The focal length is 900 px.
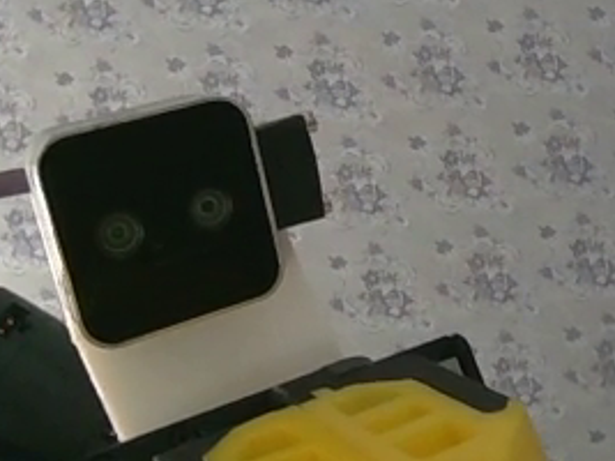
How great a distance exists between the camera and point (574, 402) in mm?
737

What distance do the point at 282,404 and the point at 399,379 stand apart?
0.03m

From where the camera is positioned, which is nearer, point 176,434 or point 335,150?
point 176,434

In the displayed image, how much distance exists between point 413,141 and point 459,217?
7.2cm

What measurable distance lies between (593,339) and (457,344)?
574 millimetres

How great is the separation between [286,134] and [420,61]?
0.56m

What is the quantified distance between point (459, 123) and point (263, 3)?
0.18 metres

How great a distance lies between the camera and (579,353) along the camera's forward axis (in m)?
0.74

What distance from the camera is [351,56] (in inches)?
28.51

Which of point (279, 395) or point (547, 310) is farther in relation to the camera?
point (547, 310)

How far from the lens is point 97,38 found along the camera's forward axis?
71.2 centimetres

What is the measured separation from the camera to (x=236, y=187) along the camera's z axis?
179 mm

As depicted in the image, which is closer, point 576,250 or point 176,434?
point 176,434

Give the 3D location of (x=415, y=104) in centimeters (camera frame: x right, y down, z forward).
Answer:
(8.8, -10.2, 72.7)

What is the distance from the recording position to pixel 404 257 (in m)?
0.73

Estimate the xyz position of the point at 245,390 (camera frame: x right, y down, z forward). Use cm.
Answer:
(-1.2, 3.2, 18.2)

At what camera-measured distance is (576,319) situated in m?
0.74

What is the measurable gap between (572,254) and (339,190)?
7.87 inches

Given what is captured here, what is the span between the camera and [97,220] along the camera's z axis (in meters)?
0.17

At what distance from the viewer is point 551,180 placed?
2.408 feet

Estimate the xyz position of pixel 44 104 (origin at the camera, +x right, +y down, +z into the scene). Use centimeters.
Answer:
(-20.5, -9.9, 71.0)
